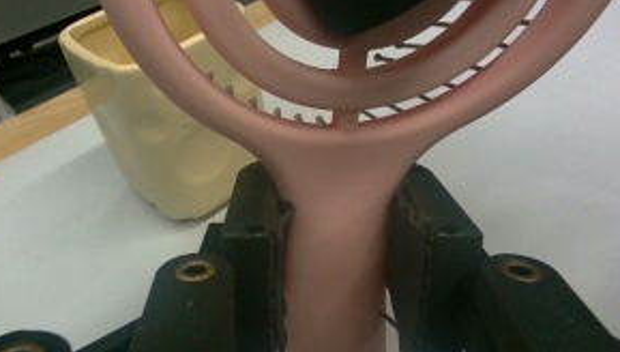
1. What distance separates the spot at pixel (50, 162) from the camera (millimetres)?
Around 345 mm
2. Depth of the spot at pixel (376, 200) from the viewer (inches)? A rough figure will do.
Around 3 in
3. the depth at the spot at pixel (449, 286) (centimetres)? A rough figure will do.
Around 8 cm
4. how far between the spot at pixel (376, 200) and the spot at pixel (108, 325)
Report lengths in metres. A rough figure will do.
Around 0.20 m
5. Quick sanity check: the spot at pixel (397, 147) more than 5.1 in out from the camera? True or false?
False
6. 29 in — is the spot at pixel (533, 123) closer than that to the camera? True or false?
True
